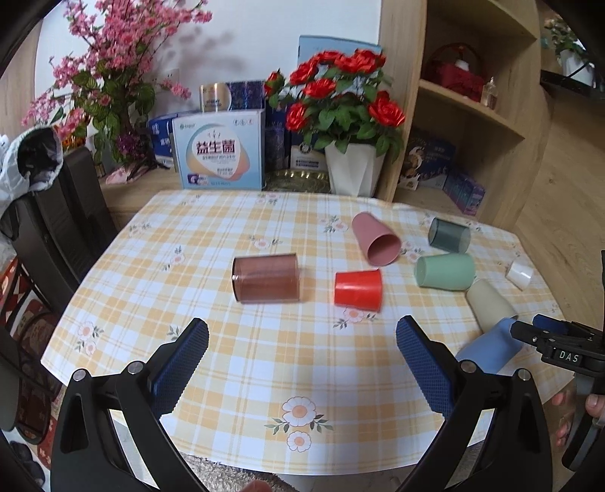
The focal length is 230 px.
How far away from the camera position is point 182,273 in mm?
376

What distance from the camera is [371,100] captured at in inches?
14.32

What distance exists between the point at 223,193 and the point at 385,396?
23.17 inches

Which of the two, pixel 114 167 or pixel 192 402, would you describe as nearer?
pixel 192 402

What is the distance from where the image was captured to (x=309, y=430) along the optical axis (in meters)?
0.208

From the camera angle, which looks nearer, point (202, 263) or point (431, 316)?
point (431, 316)

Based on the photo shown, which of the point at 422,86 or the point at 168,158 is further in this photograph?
the point at 168,158

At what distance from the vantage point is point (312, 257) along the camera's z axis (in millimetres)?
428

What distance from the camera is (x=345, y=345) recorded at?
0.298m

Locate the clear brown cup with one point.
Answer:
(266, 278)

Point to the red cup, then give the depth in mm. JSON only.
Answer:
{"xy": [357, 290], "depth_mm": 313}

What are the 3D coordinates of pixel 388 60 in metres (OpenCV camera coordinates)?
(0.259, -0.566, 0.480)

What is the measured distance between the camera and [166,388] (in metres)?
0.064

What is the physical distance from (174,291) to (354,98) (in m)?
0.500

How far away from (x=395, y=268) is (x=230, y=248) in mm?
321

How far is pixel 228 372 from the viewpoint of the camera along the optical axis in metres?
0.255

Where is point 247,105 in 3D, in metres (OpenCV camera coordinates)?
(-0.168, -0.454, 0.606)

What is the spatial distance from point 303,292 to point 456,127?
0.922m

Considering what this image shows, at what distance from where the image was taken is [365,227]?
16.64 inches
